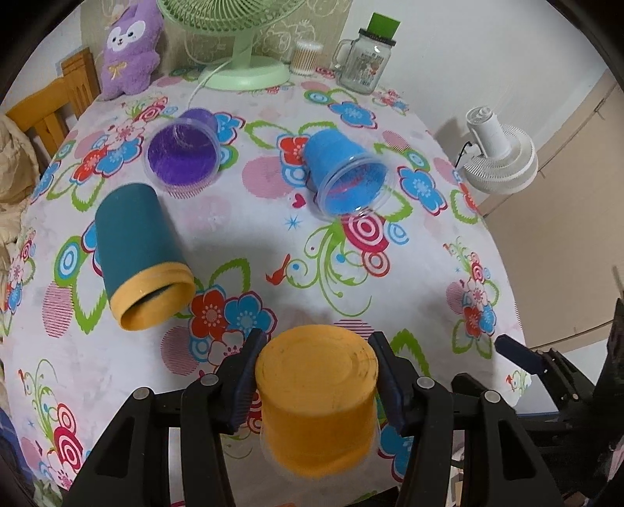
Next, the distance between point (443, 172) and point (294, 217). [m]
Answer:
0.275m
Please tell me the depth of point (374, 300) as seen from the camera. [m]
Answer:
0.209m
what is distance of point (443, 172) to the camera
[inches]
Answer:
12.8in
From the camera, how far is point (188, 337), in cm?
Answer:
16.1cm
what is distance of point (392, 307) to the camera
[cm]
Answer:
21.0cm
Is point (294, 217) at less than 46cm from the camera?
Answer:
yes
